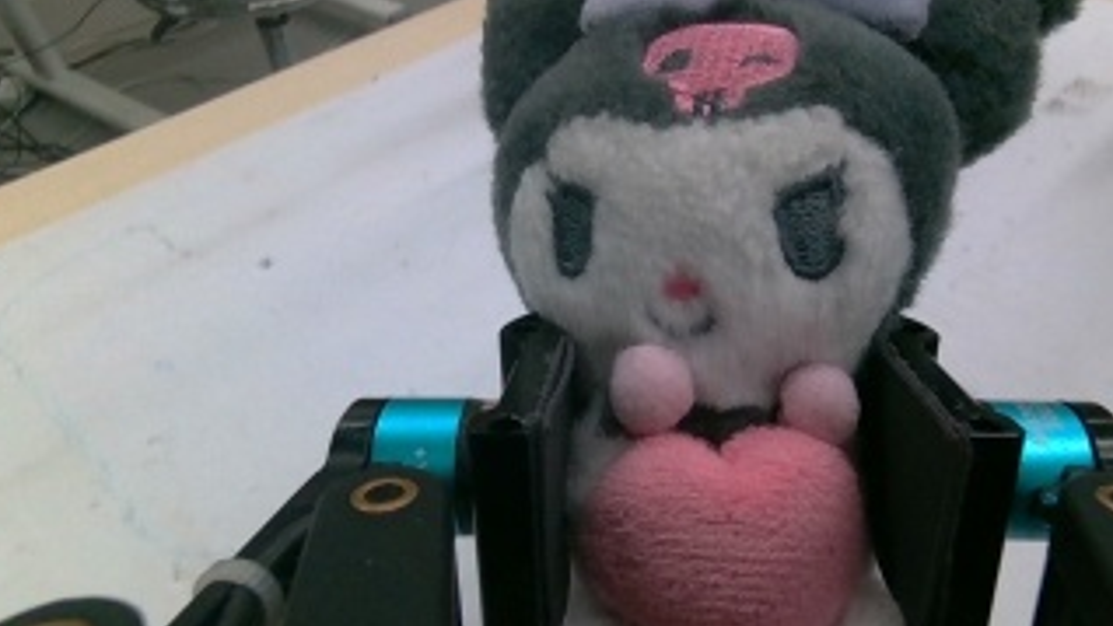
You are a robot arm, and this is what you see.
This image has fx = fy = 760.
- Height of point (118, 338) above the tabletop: 0.0cm.
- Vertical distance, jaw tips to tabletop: 13.1cm.
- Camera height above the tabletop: 22.0cm.
